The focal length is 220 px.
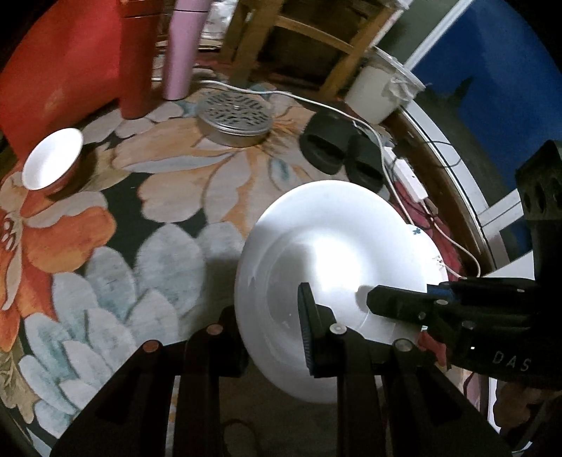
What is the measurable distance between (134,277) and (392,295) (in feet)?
0.795

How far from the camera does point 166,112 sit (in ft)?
1.034

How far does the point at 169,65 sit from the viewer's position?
262 millimetres

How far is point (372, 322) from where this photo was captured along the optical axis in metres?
0.128

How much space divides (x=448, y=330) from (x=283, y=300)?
0.094m

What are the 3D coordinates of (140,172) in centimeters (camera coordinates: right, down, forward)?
(-19.7, -8.8, 25.0)

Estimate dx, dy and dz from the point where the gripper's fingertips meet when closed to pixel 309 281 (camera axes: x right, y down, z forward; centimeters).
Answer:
(1.9, -0.5, 0.8)

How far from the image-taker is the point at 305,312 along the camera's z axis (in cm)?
9.5

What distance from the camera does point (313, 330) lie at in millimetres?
81

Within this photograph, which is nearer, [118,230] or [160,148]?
[118,230]

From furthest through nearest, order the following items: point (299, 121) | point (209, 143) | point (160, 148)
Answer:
point (299, 121) > point (209, 143) > point (160, 148)

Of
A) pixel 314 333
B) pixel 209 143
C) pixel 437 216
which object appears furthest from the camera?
pixel 437 216

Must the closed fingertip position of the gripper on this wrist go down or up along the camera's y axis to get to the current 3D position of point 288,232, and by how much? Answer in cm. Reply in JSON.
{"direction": "up", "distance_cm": 3.6}

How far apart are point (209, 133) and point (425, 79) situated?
820mm

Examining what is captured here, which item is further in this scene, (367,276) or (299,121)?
(299,121)

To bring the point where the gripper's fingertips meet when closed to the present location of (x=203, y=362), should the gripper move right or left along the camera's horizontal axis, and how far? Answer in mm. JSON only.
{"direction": "left", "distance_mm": 25}

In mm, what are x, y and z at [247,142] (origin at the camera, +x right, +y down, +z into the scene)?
(-54, -153, 335)

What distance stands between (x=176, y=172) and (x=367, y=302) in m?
0.284

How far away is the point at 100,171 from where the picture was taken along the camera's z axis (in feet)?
0.727

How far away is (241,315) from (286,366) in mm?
46

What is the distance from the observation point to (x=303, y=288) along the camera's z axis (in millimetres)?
114

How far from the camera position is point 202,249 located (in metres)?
0.244

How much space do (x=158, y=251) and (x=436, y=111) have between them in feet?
2.996

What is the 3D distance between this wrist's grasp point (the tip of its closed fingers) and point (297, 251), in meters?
0.027

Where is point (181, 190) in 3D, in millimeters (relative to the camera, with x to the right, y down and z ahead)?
(-133, -60, 265)

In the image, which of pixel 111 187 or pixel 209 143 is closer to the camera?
pixel 111 187

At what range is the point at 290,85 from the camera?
54.3 cm
